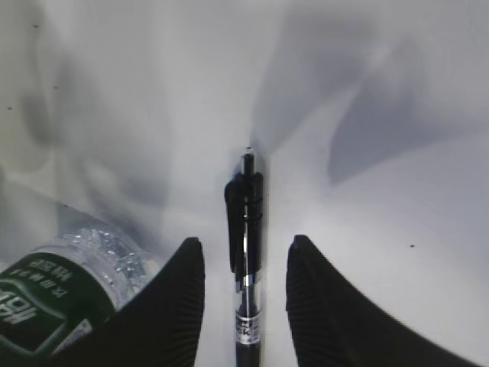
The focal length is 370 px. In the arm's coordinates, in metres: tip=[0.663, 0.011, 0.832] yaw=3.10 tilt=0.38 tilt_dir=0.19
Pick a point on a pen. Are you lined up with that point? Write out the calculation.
Pen: at (245, 202)
Spot straight below the gripper: (272, 191)
Offset right in the image ≈ -0.009 m
Offset up in the image ≈ -0.002 m
Image right, in the arm's axes = (cos(yaw), sin(yaw)) = (cos(3.10), sin(3.10)) = (-0.999, 0.042)
Image up, in the arm's axes = (-sin(yaw), cos(yaw)) = (-0.042, -0.999)
Move = offset right × image right + offset up × image up = -0.009 × (-0.999, 0.042) + (-0.002) × (-0.042, -0.999) = (0.009, 0.002) m
Target = tip + move = (0.663, 0.011) + (0.009, 0.002) = (0.672, 0.013) m
Distance to move = √(0.009² + 0.002²) = 0.009 m
Lined up (within 0.02 m)? 0.009 < 0.02, so yes
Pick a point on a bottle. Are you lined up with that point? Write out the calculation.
Bottle: at (53, 298)
Spot straight below the gripper: (272, 191)
Offset right in the image ≈ -0.074 m
Offset up in the image ≈ -0.035 m
Image right, in the arm's axes = (cos(yaw), sin(yaw)) = (cos(3.10), sin(3.10)) = (-0.999, 0.042)
Image up, in the arm's axes = (-sin(yaw), cos(yaw)) = (-0.042, -0.999)
Move = offset right × image right + offset up × image up = -0.074 × (-0.999, 0.042) + (-0.035) × (-0.042, -0.999) = (0.075, 0.032) m
Target = tip + move = (0.663, 0.011) + (0.075, 0.032) = (0.738, 0.043) m
Distance to move = √(0.075² + 0.032²) = 0.082 m
Lined up (within 0.02 m)? 0.082 ≥ 0.02, so no
